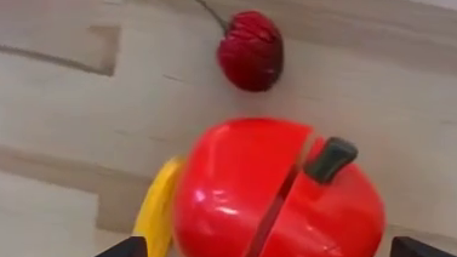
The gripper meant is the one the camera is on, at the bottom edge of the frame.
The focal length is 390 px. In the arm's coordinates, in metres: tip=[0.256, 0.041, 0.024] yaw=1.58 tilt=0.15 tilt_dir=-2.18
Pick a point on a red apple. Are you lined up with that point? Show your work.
Red apple: at (274, 217)
Going straight down, the gripper lands at: (280, 253)
Offset right in the picture ≈ -0.001 m
Offset up in the picture ≈ 0.014 m
Picture right, in the arm's axes = (cos(yaw), sin(yaw)) = (cos(1.58), sin(1.58)) = (-0.009, 1.000)
Picture up, in the arm's axes = (-sin(yaw), cos(yaw)) = (-1.000, -0.009)
Move = offset right · picture right + offset up · picture up = -0.001 · (-0.009, 1.000) + 0.014 · (-1.000, -0.009) = (-0.014, -0.001) m
Goal = tip + move = (0.256, 0.041) + (-0.014, -0.001) = (0.242, 0.040) m
Length of the move = √((-0.014)² + (-0.001)²) = 0.014 m
Lined up (within 0.02 m)? 0.014 < 0.02, so yes
